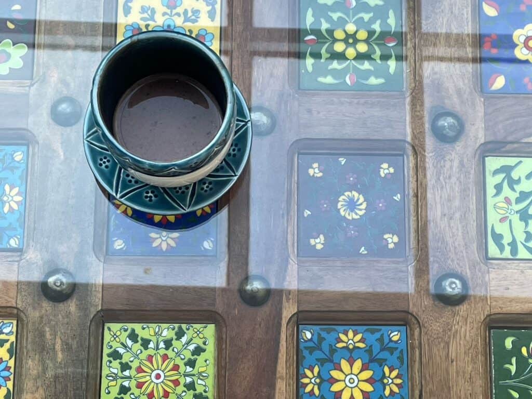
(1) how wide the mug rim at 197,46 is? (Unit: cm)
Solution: 9.9
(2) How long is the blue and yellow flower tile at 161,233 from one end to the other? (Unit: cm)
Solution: 8.4
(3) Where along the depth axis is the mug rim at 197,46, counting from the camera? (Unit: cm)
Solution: 68.5
